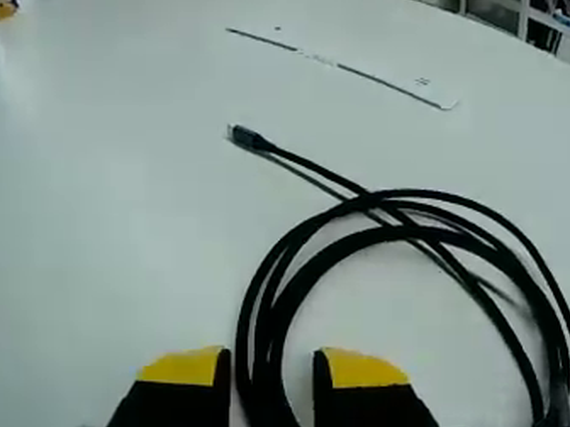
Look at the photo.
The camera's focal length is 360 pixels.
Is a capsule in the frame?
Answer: no
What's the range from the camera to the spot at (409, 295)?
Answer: about 155 mm
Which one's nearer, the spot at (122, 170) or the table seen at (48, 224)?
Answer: the table seen at (48, 224)
